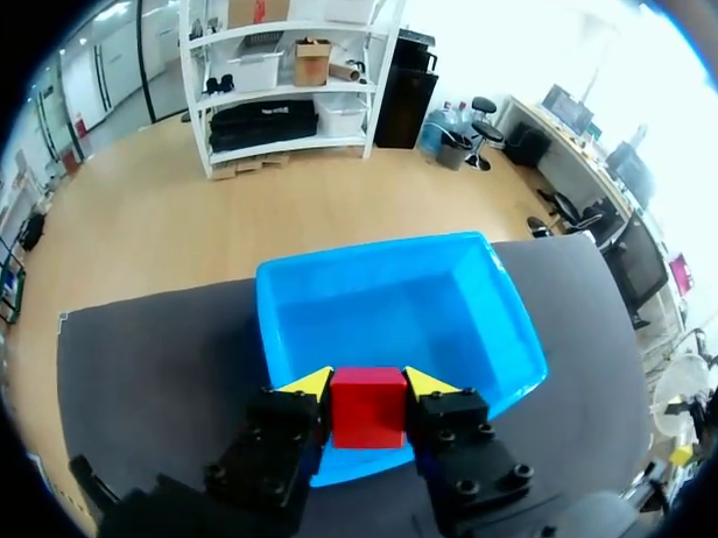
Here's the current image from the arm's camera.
how far away is the spot at pixel x=258, y=452 from the camera in this shot
1) 0.5ft
2) 0.9ft
3) 0.2ft
4) 0.3ft
3
Depth reading at the spot at pixel x=514, y=185?
1) 6.2ft
2) 3.4ft
1
Depth reading at the spot at pixel x=333, y=271?
1) 1.5ft
2) 0.7ft
2
